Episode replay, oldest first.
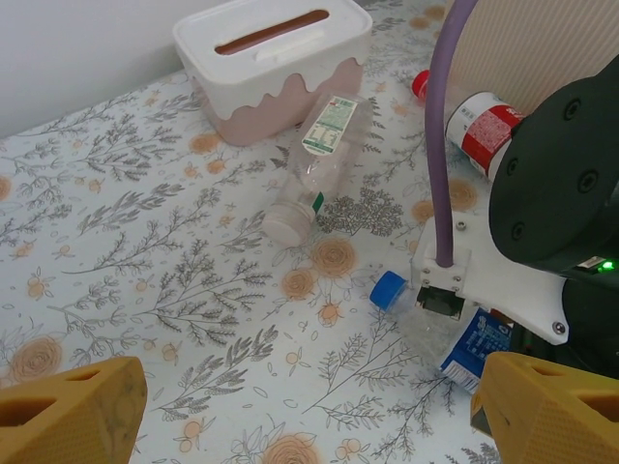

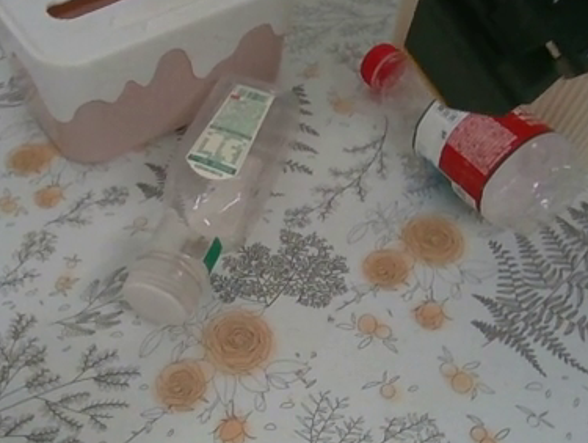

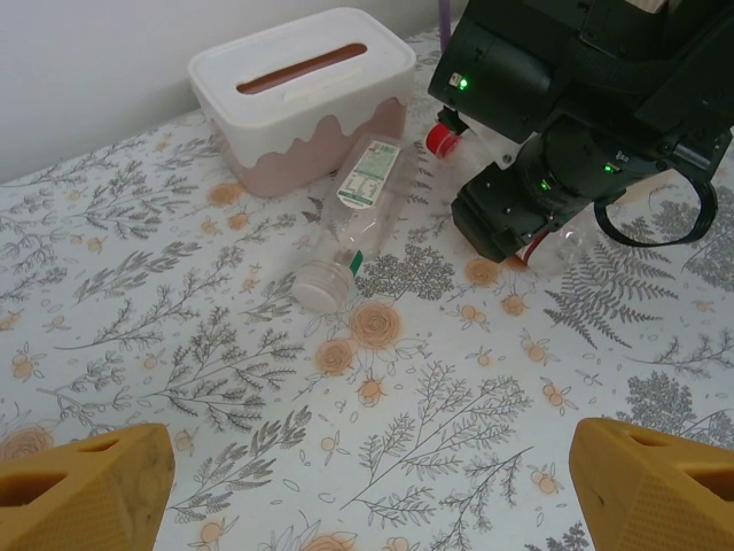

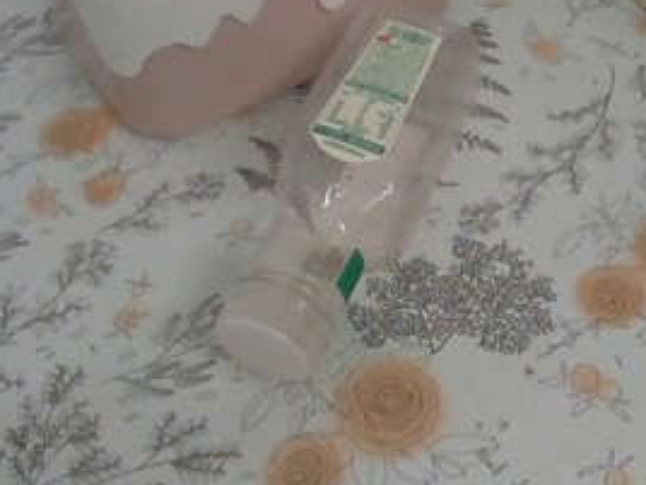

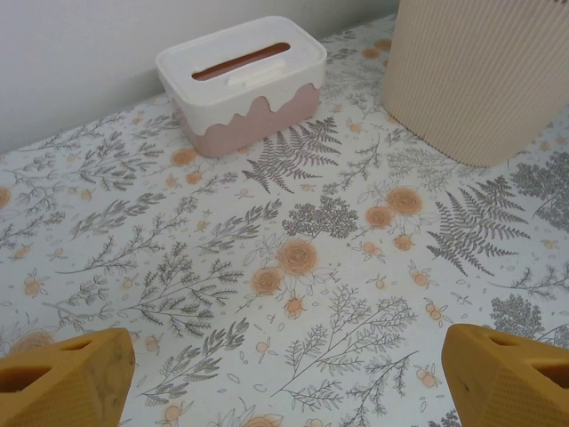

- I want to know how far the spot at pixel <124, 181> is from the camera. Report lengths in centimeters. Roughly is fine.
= 42
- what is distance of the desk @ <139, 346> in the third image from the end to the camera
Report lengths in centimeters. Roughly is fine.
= 35
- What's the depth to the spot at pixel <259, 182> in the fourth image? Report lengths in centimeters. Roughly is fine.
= 43
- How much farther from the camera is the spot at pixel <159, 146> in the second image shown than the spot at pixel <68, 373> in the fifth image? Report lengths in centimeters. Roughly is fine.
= 37
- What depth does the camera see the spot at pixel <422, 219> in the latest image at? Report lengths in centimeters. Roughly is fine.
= 40
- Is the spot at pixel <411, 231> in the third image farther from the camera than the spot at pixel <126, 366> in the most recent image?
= yes
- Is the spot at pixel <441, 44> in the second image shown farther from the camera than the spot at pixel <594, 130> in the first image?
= yes
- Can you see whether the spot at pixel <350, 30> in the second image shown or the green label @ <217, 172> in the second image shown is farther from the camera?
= spot at pixel <350, 30> in the second image shown
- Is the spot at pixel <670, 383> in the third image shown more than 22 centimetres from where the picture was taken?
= yes
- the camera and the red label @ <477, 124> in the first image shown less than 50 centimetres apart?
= yes
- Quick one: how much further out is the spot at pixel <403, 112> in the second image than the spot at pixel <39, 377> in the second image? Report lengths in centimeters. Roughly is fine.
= 16
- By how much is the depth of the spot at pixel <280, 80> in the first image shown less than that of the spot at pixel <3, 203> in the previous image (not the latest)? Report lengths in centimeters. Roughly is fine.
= 6
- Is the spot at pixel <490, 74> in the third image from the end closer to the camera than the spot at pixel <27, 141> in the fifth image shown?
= yes
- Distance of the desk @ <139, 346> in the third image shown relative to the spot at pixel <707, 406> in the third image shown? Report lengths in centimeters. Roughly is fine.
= 43
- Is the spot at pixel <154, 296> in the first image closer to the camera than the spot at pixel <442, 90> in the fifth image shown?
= yes
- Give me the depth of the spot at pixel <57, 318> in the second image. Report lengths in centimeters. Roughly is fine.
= 35
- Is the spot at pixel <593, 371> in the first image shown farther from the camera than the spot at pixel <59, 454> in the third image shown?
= yes
